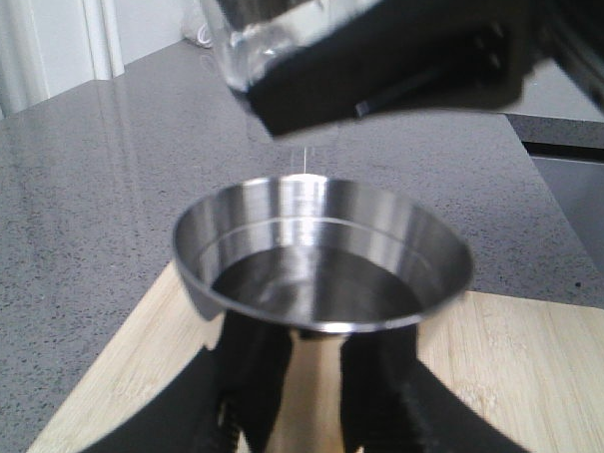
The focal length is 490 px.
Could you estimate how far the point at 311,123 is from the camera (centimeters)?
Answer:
13.3cm.
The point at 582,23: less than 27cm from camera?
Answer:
Yes.
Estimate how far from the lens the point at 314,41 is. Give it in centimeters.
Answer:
12.1cm.
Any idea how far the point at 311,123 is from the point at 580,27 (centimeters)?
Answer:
6.6cm.
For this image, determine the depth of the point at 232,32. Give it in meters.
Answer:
0.127m.
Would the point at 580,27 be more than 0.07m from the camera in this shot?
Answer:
Yes.
